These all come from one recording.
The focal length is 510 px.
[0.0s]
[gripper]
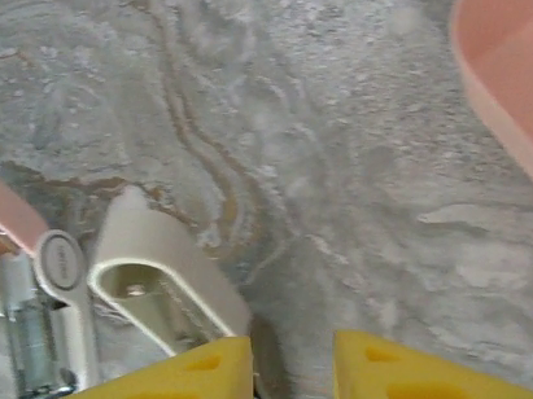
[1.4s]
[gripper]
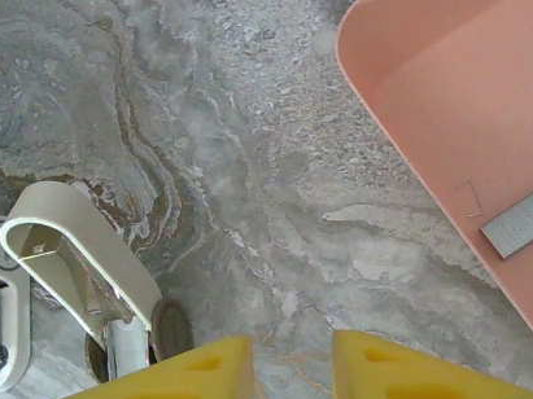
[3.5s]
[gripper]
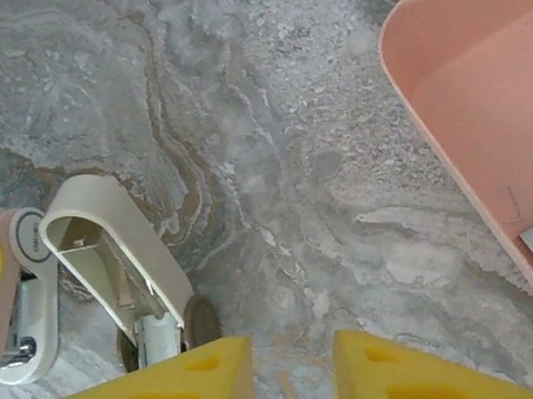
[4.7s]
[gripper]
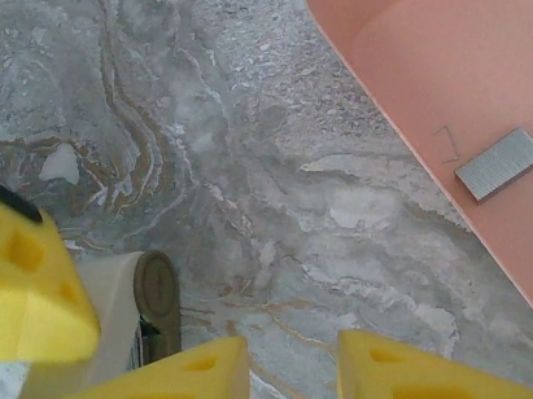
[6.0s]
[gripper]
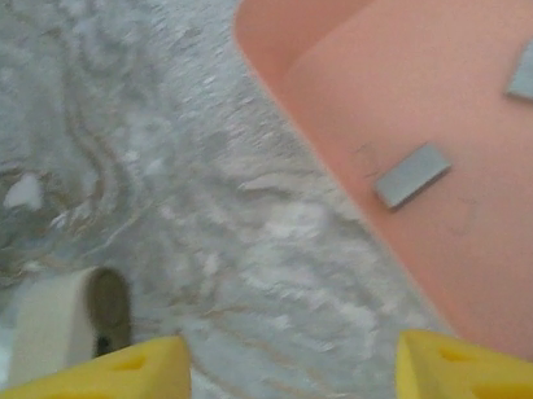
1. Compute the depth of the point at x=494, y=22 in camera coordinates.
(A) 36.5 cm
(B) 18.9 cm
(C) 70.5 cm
(B)
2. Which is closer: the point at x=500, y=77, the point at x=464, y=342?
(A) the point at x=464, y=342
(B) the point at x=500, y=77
(A)
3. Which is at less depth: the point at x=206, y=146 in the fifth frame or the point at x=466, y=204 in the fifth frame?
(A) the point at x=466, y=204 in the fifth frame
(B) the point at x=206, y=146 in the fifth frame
(A)
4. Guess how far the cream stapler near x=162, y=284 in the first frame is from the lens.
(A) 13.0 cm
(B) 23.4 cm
(A)
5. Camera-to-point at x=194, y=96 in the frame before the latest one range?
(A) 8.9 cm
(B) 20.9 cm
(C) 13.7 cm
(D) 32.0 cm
(B)
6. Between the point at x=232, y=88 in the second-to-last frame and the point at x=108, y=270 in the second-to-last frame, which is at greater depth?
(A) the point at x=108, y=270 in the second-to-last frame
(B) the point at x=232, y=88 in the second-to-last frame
(B)
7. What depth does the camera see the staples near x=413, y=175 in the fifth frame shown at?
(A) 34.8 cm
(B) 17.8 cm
(B)
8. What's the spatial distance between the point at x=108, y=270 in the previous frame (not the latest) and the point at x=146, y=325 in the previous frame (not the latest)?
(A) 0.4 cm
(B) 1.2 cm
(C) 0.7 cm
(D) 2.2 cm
(D)
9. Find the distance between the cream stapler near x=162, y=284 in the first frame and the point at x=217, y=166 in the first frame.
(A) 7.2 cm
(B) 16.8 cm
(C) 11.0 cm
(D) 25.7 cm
(A)
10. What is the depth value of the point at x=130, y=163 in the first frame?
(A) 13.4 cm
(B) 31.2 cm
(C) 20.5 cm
(C)
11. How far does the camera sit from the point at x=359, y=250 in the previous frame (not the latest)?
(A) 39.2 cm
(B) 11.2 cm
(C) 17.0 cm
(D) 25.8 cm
(C)
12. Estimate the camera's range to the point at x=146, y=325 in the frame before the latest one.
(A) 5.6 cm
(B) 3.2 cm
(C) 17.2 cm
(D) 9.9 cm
(C)
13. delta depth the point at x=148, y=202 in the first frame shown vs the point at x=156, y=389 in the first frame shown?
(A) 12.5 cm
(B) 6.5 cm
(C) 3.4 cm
(A)
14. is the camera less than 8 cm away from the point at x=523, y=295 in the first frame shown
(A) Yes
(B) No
(B)
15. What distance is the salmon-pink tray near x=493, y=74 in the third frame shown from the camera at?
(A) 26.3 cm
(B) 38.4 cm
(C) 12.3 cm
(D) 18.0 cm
(D)
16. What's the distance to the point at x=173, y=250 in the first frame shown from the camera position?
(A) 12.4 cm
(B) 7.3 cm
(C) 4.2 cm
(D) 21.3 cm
(A)
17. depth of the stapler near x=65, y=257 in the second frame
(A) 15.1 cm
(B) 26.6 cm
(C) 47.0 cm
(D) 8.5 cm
(A)
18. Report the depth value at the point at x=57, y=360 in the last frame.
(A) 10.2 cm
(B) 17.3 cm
(B)
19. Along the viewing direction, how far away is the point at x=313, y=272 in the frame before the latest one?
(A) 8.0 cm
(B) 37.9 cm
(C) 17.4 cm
(C)
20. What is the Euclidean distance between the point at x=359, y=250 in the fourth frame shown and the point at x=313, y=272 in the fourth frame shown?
1.8 cm
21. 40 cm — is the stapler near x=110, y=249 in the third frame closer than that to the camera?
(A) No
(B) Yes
(B)
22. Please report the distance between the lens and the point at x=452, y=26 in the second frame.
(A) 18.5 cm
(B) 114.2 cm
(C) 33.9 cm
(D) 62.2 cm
(A)
